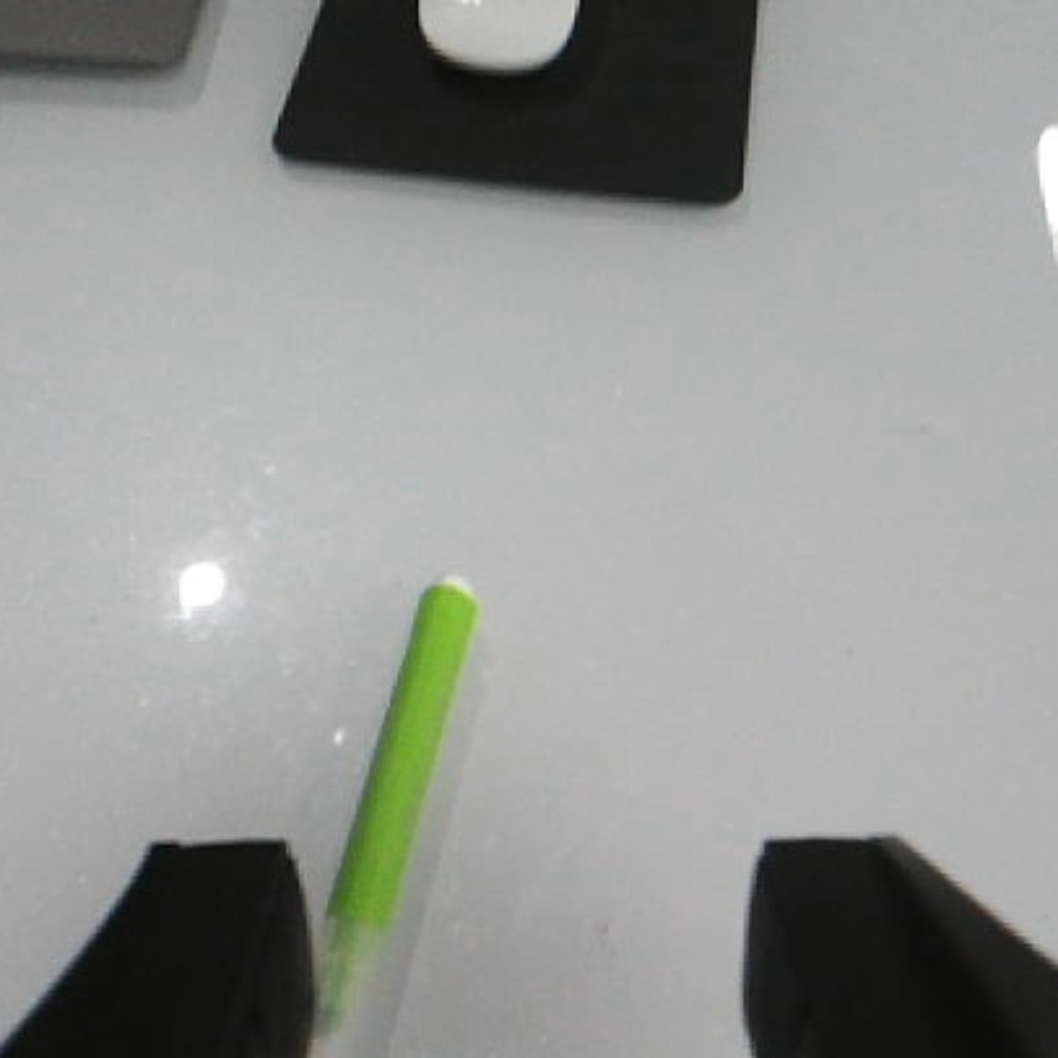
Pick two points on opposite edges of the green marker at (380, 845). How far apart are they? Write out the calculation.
True size ≈ 12.1 cm
Opposite edges: (324, 1033), (461, 580)
Apparent size = sqrt((461 - 324)^2 + (1033 - 580)^2) = 473 px
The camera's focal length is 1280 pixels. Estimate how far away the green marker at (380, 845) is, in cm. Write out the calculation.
Distance from the camera = focal length * true size / apparent size = 1280 * 12.1 / 473 = 32.7 cm
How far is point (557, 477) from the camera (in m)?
0.381
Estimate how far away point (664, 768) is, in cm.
33.5
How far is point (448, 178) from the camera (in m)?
0.442
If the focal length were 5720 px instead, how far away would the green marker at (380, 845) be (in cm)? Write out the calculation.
Distance from the camera = focal length * true size / apparent size = 5720 * 12.1 / 473 = 146.3 cm
